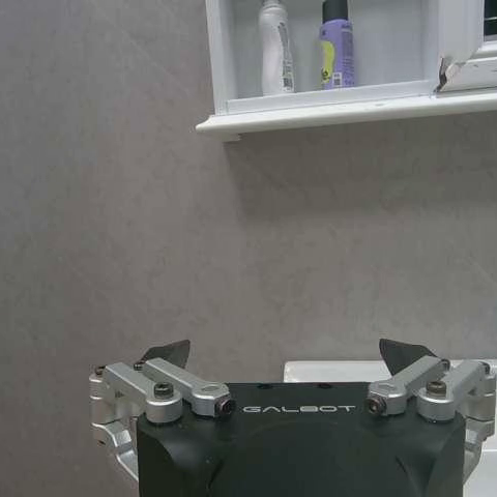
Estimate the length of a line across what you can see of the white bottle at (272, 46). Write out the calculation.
Actual size ≈ 3.4 cm
Endpoints: (262, 47), (289, 46)
Size in the image = sqrt((289 - 262)^2 + (47 - 46)^2) = 27 px
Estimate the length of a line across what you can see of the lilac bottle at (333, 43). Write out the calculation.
Actual size ≈ 3.9 cm
Endpoints: (321, 44), (352, 43)
Size in the image = sqrt((352 - 321)^2 + (44 - 43)^2) = 31 px
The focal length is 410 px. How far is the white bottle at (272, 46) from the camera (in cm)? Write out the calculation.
Distance from the camera = focal length * actual size / size in the image = 410 * 3.4 / 27 = 51.6 cm
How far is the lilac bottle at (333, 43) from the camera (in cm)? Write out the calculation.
Distance from the camera = focal length * actual size / size in the image = 410 * 3.9 / 31 = 51.6 cm
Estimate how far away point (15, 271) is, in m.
0.695
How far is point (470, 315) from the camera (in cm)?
60.9
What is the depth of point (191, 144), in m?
0.613
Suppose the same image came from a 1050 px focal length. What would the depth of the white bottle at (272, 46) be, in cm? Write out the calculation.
Distance from the camera = focal length * actual size / size in the image = 1050 * 3.4 / 27 = 132.2 cm
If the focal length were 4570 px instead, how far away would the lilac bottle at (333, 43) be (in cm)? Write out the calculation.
Distance from the camera = focal length * actual size / size in the image = 4570 * 3.9 / 31 = 574.9 cm
